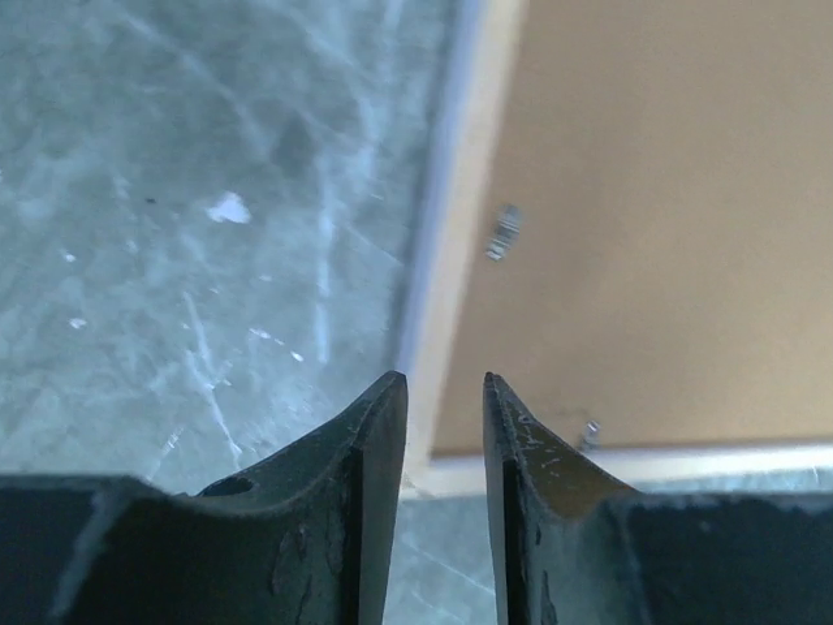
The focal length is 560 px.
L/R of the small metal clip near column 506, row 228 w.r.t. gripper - Right.
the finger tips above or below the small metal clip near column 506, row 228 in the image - Below.
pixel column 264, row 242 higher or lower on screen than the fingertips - Higher.
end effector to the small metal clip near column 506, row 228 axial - 0.092 metres.
